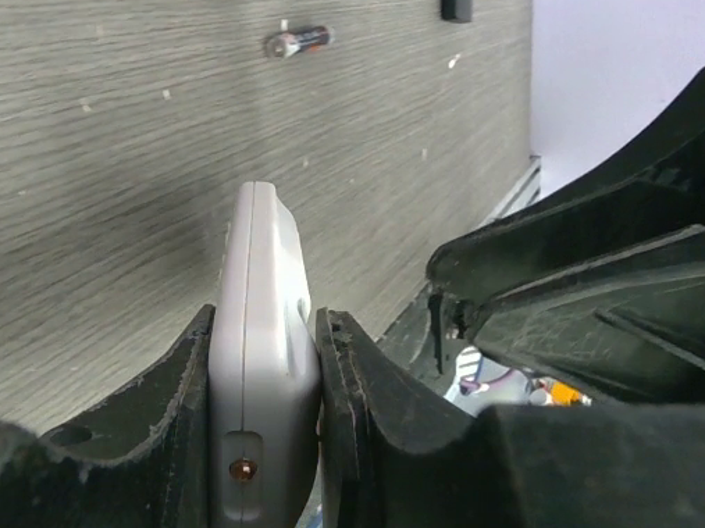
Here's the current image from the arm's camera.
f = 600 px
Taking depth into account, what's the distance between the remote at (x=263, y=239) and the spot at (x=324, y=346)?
0.043 m.

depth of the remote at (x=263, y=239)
0.150 m.

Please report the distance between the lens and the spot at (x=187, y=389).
0.091 m.

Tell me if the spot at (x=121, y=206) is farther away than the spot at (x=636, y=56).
No.

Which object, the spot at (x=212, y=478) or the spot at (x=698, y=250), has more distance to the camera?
The spot at (x=698, y=250).

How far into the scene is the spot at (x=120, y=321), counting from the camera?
0.189 m.

